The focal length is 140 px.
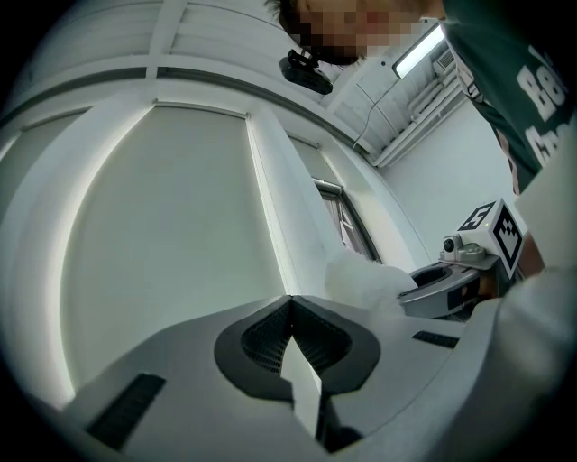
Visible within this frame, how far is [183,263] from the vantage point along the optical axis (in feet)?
1.07

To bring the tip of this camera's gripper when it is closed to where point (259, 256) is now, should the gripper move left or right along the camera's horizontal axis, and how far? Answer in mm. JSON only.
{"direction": "left", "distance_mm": 107}

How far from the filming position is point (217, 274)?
361 millimetres

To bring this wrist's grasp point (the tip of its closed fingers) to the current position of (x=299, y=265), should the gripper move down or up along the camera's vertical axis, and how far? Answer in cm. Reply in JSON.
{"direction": "down", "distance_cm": 5.3}

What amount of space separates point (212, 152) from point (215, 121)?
435mm

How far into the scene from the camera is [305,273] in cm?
38.3

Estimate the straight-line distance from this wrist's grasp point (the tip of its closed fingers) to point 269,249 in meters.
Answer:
0.38

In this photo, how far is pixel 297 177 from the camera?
17.60 inches

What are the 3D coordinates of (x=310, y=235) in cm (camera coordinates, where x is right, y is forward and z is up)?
(6.1, 37.2, -1.5)

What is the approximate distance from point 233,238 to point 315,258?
277 millimetres

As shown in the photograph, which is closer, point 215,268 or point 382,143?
point 215,268

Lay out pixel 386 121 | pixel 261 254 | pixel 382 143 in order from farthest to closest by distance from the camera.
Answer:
pixel 382 143 → pixel 386 121 → pixel 261 254

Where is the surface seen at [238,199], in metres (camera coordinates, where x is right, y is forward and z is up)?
(-0.202, 0.527, 0.124)

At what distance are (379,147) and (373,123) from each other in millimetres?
552

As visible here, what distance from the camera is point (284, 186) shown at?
481 millimetres

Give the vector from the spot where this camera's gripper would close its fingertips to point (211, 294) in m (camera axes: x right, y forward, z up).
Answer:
(-0.220, 0.216, -0.124)

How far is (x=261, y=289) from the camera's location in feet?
1.32

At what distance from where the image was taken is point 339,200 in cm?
116.8

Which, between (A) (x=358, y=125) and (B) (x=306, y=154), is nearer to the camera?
(B) (x=306, y=154)

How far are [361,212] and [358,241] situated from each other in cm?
24.9

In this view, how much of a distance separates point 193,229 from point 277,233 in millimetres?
287

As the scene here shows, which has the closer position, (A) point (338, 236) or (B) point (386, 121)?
(A) point (338, 236)

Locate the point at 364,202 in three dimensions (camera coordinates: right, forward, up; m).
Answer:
(0.636, 1.039, 0.232)

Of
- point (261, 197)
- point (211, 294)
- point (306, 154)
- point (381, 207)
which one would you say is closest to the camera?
point (211, 294)

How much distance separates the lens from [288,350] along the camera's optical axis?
0.34 meters

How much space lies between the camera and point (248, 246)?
452 mm

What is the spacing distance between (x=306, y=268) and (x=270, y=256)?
0.497 feet
